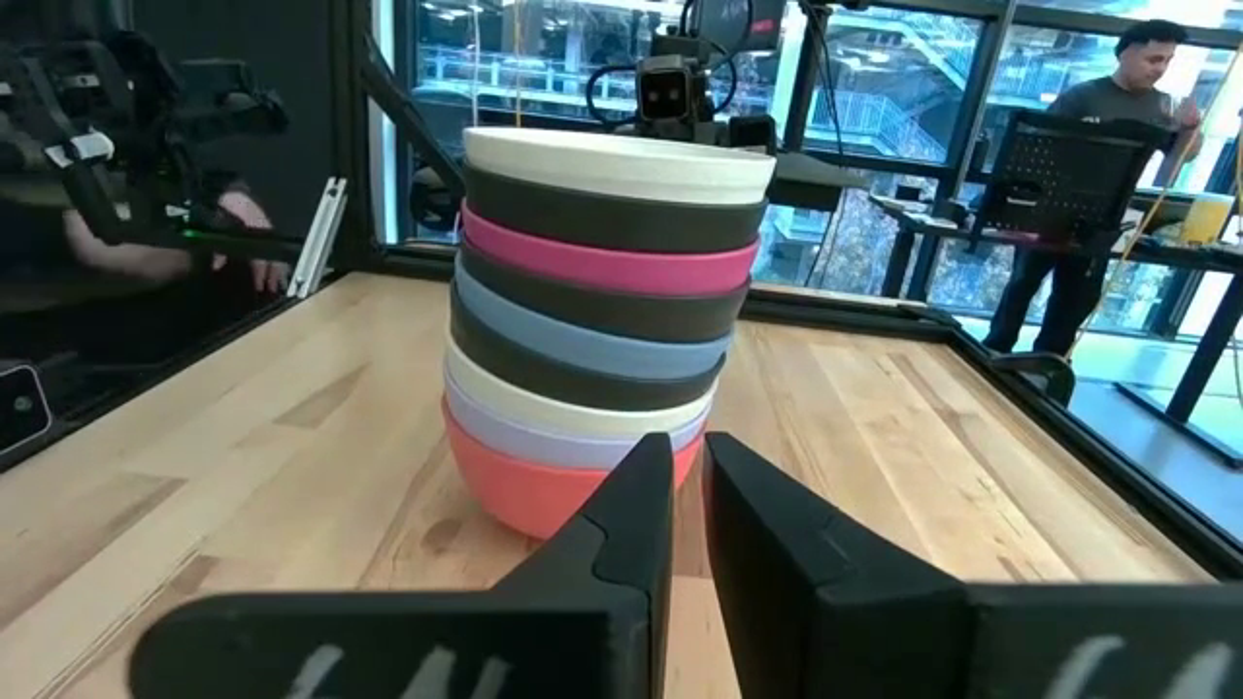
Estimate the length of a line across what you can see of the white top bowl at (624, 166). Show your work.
Actual span ≈ 13.1 cm
Edges: (467, 150), (768, 181)
Apparent span = √((768 - 467)² + (181 - 150)²) = 303 px
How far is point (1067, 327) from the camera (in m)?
2.62
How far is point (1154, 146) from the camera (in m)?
2.08
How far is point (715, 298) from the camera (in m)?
0.29
